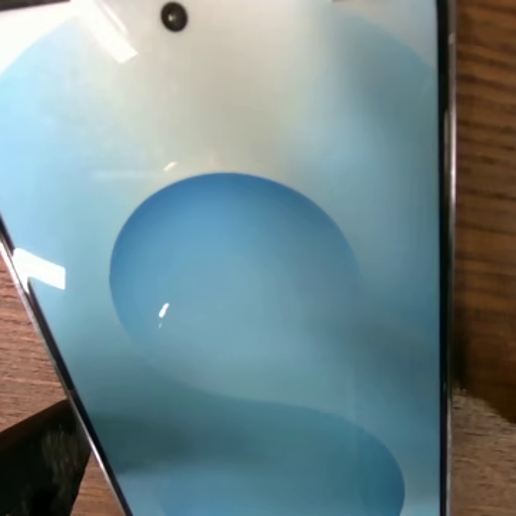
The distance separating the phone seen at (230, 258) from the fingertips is 1.7 in.
